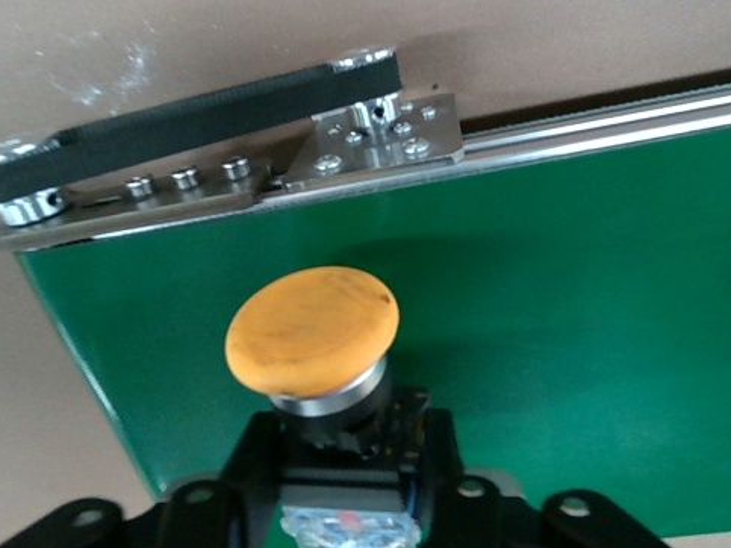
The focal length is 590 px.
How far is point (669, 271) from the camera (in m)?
0.155
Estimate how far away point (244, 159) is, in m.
0.162
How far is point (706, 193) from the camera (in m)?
0.145
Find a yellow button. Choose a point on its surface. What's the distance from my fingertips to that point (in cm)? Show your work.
Where the fingertips would meet: at (352, 443), depth: about 16.4 cm
Yellow button: at (315, 327), depth: about 12.6 cm
Forward = object depth - fingertip depth = 12.6 - 16.4 = -3.8 cm
Right of the fingertips: about -0.6 cm
Down from the fingertips: about -3.9 cm
Distance = sqrt(forward^2 + right^2 + down^2) = sqrt((-3.8)^2 + (-0.6)^2 + (-3.9)^2) = 5.5 cm
